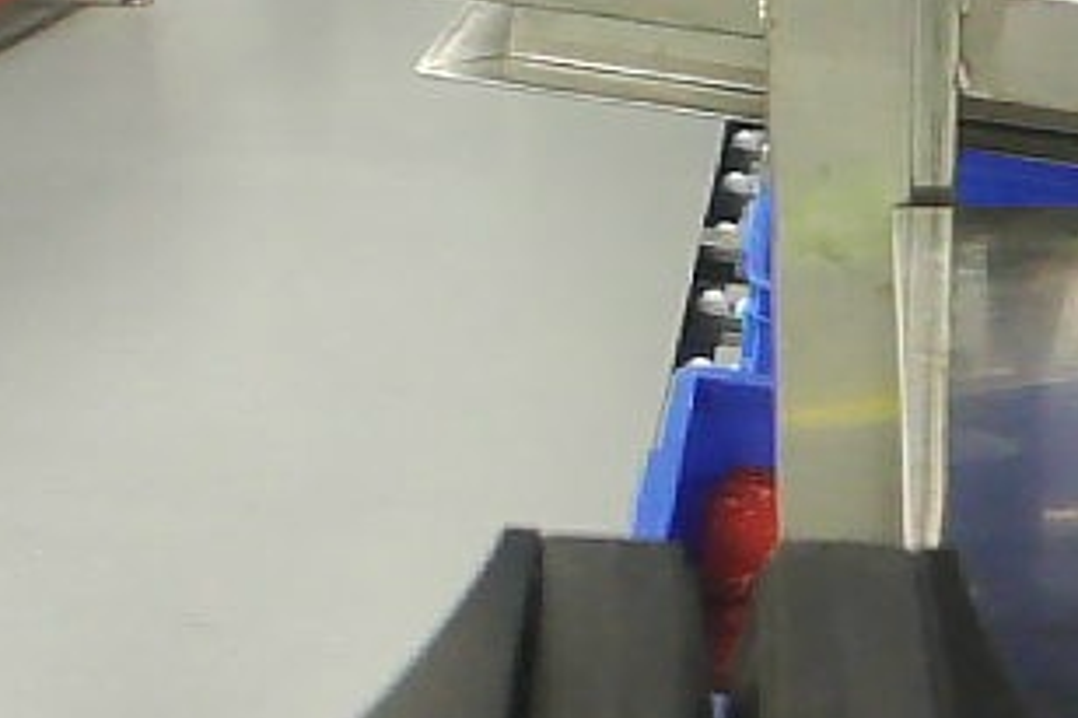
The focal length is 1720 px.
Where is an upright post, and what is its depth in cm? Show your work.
Position in the image: (862, 5)
Edge pixels: (768, 31), (957, 31)
Apparent size = 957 - 768 = 189 px
Physical size ≈ 6.1 cm
Depth = focal length * physical size / apparent size = 1720 * 6.1 / 189 = 55.5 cm
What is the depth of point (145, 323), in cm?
225.4
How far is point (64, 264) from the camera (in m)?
2.418
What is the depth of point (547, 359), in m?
2.245
